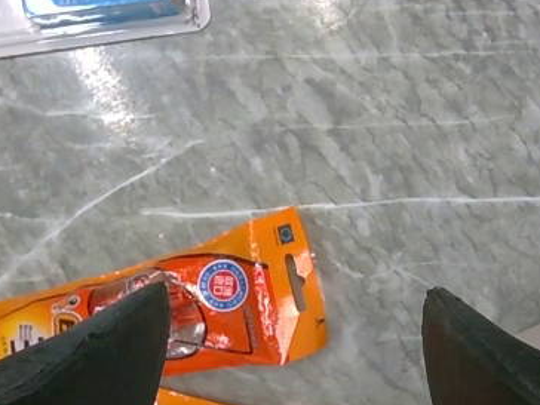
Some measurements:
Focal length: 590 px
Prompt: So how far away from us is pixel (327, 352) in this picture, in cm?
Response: 31 centimeters.

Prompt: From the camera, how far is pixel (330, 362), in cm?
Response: 31 centimeters.

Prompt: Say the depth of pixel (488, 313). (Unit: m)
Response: 0.31 meters.

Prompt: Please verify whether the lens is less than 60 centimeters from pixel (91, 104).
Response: Yes.

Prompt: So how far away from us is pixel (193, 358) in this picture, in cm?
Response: 29 centimeters.

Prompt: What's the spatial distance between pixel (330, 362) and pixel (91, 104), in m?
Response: 0.18 meters.

